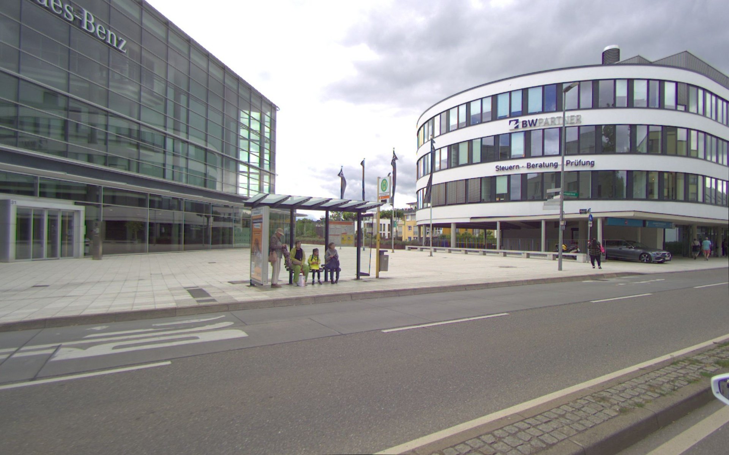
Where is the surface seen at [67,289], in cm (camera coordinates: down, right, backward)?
(157, -834, -1039)

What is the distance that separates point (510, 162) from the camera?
33677 mm

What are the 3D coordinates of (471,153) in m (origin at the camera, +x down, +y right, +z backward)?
(-7.18, 10.19, -36.47)

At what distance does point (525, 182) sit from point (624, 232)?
9.41 meters

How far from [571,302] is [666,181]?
117ft

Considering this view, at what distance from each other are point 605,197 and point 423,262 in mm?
20685

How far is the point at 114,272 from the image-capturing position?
14.5 metres

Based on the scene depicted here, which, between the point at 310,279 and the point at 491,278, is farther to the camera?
the point at 491,278

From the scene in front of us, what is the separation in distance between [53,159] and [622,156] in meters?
39.4

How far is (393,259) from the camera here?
71.5 feet

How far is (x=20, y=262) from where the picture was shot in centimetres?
1583

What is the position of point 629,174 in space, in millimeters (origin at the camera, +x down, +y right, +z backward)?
(-4447, 21709, -30974)

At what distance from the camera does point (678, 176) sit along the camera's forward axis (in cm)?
3205

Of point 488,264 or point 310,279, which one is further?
point 488,264

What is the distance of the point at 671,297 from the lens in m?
9.42

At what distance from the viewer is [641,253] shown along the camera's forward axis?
80.5 ft

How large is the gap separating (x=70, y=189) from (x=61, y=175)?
31.4 meters

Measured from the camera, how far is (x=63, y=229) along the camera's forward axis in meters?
20.4

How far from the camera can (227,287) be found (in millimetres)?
9746

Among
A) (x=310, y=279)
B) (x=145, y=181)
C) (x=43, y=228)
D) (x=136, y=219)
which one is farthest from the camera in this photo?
(x=136, y=219)

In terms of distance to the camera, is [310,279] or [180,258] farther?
[180,258]

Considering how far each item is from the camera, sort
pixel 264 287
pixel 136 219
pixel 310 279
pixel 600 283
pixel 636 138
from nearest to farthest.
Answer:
pixel 264 287 → pixel 310 279 → pixel 600 283 → pixel 636 138 → pixel 136 219

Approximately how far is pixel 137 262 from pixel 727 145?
50.8m
